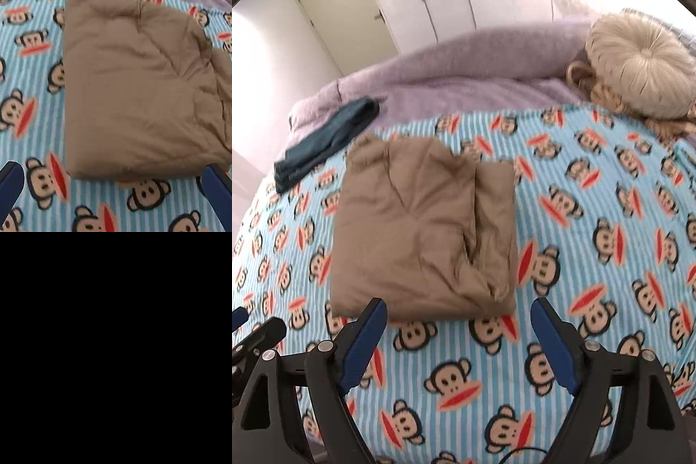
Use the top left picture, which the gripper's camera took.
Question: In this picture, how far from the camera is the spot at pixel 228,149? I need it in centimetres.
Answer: I'd say 25.2 centimetres.

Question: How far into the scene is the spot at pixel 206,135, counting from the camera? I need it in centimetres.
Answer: Approximately 25.8 centimetres.

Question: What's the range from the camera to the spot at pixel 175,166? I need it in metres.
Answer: Roughly 0.247 metres.

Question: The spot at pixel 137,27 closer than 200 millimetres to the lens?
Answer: No.

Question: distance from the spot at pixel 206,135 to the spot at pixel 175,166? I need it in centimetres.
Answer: It's about 5.8 centimetres.

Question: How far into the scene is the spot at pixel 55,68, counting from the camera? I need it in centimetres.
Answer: About 37.7 centimetres from the camera.

